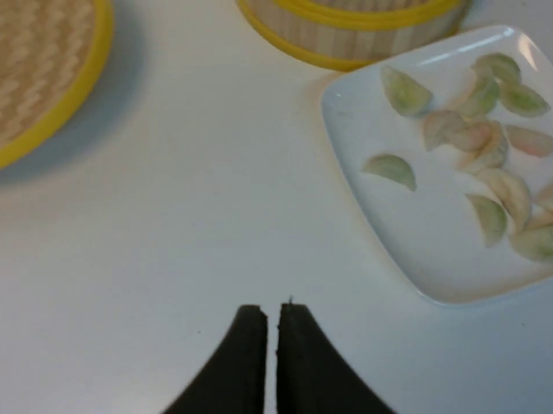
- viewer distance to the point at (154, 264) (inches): 17
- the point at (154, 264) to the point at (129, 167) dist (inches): 4
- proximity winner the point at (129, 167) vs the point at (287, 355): point at (287, 355)
